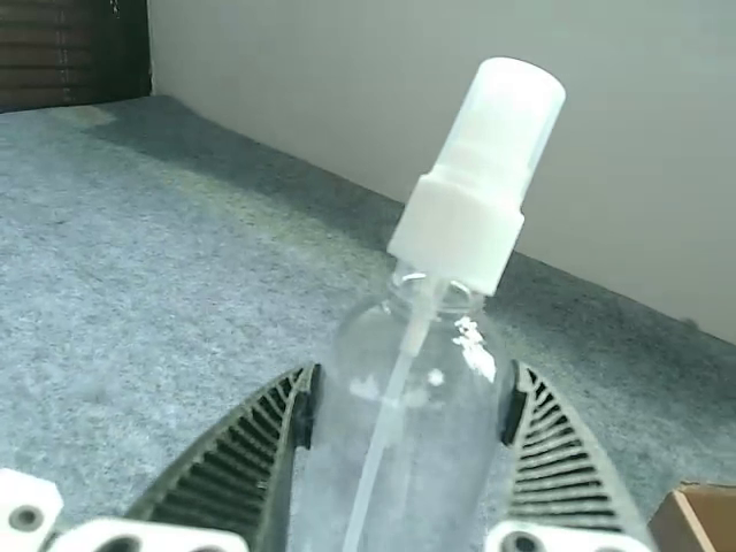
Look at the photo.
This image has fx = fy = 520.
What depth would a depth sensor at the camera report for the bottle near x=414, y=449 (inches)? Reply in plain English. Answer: It's about 4.1 inches away.
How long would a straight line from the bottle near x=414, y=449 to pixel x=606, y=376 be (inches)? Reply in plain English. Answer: They're about 11.3 inches apart.
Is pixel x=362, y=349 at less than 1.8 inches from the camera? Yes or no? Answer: No
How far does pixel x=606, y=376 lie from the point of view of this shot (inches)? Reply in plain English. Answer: Approximately 13.7 inches.
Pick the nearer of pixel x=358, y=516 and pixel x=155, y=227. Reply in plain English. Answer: The nearer one is pixel x=358, y=516.
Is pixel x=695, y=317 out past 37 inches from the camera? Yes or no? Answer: No
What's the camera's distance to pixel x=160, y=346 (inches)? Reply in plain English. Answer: Close to 12.0 inches.
